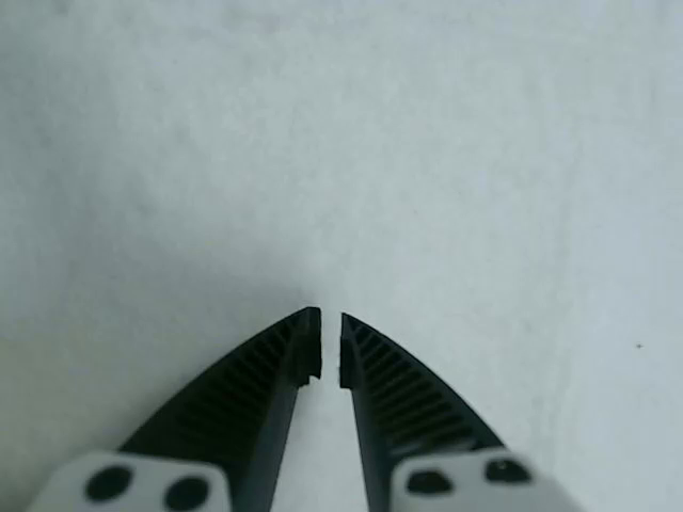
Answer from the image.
Measured point to point, the surface at (229,90) and the surface at (242,378) are nine centimetres apart.
A straight line from the surface at (480,338) to the surface at (599,384) would be four centimetres long.
The camera's distance to the surface at (110,495) comes out to seven centimetres.
Of the surface at (242,378) and the surface at (599,384), nearest the camera position is the surface at (242,378).
The z-distance from the camera to the surface at (211,322) is fourteen centimetres.
The estimated depth of the surface at (633,126) from the camera is sixteen centimetres.
As far as I can tell, the surface at (229,90) is fifteen centimetres from the camera.
The distance of the surface at (633,126) from the surface at (110,495) is about eighteen centimetres.
